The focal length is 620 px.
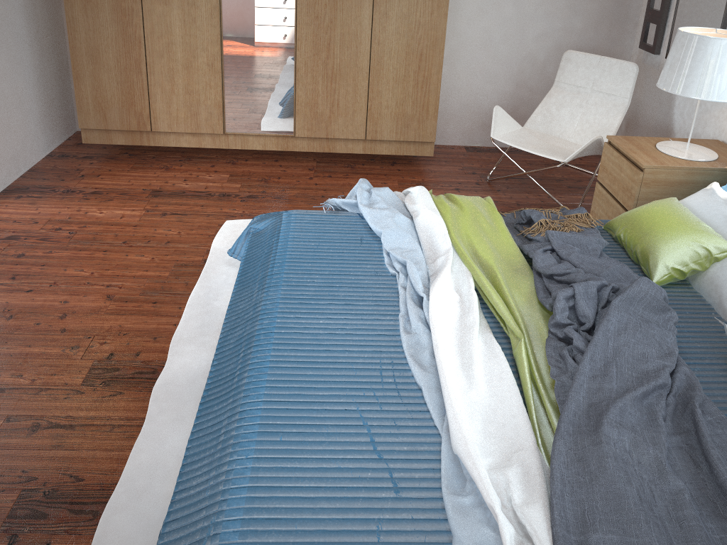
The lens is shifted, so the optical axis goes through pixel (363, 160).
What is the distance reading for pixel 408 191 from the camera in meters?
2.80

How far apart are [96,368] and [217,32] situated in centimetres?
207

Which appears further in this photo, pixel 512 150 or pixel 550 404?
pixel 512 150

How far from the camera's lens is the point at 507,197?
3.71m

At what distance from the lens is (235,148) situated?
12.8 feet

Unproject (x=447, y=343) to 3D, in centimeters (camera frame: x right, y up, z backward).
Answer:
(25, -54, -183)

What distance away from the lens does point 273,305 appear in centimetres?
205

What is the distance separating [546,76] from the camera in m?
4.38

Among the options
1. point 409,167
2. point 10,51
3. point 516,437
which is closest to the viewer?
point 516,437

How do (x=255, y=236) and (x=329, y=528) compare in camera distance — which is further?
(x=255, y=236)

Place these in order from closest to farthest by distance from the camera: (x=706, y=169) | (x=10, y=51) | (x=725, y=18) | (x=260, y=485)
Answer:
(x=260, y=485)
(x=706, y=169)
(x=725, y=18)
(x=10, y=51)

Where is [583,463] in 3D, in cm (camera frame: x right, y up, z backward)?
(48, -66, -135)

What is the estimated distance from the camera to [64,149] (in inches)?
160

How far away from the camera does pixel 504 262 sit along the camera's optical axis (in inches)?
88.3

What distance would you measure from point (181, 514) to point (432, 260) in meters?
1.21

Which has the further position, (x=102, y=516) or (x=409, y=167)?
(x=409, y=167)

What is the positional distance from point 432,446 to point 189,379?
948 millimetres

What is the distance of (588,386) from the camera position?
5.15ft

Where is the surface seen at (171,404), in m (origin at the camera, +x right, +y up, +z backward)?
(-0.62, -0.79, -1.99)

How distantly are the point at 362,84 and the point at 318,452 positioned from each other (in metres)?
2.54

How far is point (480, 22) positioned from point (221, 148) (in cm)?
196

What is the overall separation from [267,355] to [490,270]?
2.75ft

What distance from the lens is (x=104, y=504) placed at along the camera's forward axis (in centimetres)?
166
